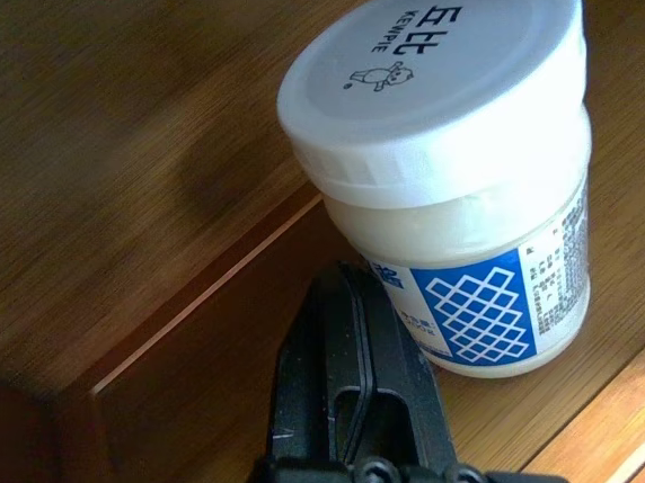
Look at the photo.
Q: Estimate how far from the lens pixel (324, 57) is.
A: 86 millimetres
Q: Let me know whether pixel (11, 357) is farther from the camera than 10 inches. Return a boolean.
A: False
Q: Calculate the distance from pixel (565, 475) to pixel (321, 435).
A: 83 millimetres
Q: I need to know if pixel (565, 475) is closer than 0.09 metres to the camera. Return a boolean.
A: False
